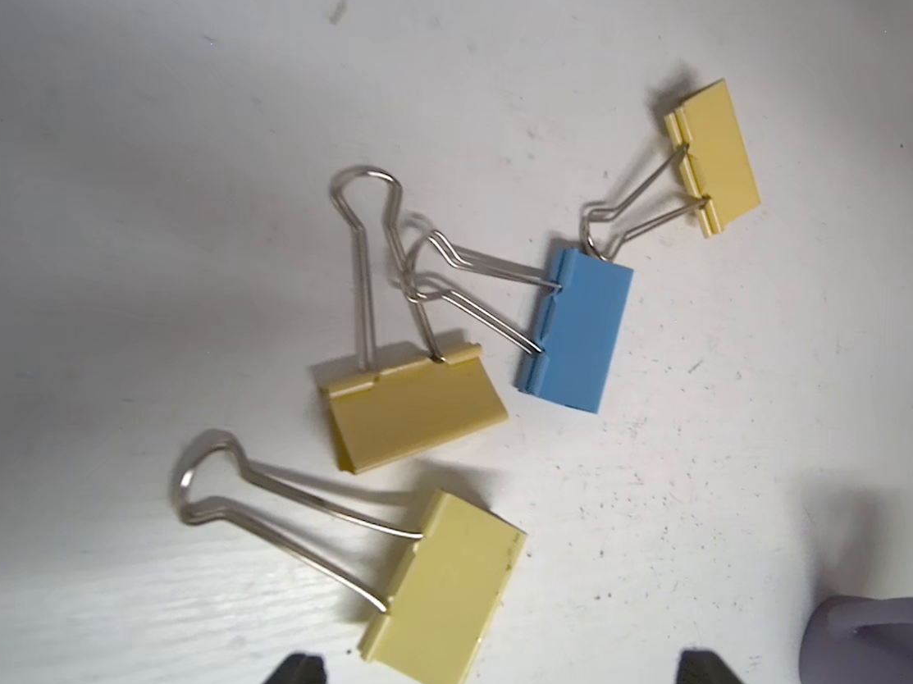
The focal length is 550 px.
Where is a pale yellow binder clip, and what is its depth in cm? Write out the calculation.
Location: (439, 602)
Edges: (175, 473), (492, 614)
Size in the image = sqrt((492 - 175)^2 + (614 - 473)^2) = 347 px
True size: about 9.8 cm
Depth = focal length * true size / size in the image = 550 * 9.8 / 347 = 15.5 cm
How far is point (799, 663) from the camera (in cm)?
31.7
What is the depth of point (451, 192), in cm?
18.0
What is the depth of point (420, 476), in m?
0.182
